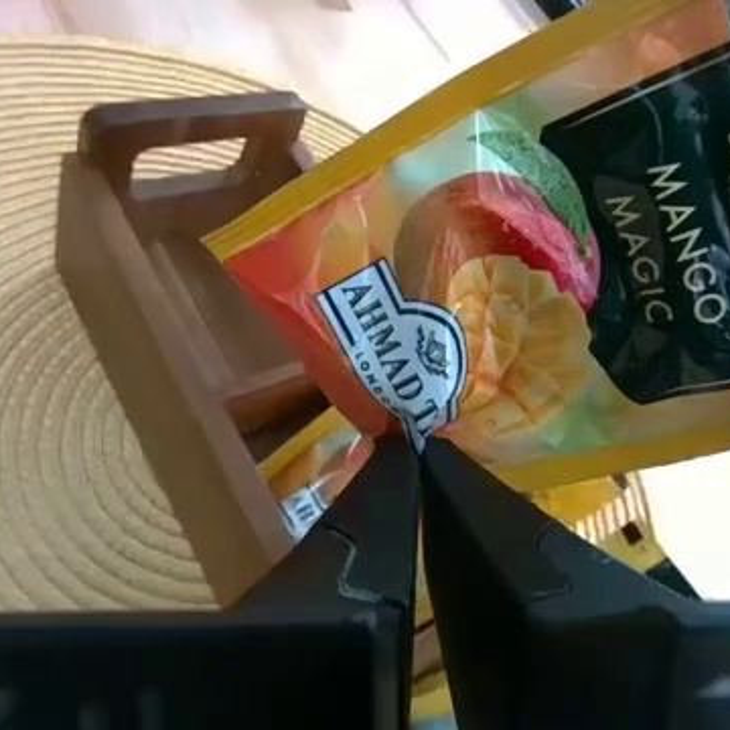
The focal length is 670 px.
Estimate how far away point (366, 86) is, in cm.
34.1
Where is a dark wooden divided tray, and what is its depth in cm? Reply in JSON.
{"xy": [157, 305], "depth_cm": 17.1}
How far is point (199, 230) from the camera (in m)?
0.232
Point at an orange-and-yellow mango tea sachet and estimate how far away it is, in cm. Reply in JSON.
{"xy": [572, 264], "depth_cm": 11.0}
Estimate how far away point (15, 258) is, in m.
0.212
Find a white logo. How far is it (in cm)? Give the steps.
Position in the image: (400, 396)
Edges: (348, 277), (457, 410)
Span in pixels = sqrt((457 - 348)^2 + (410 - 277)^2) = 172 px
Actual span ≈ 2.9 cm
Distance = focal length * actual span / span in pixels = 670 * 2.9 / 172 = 11.3 cm
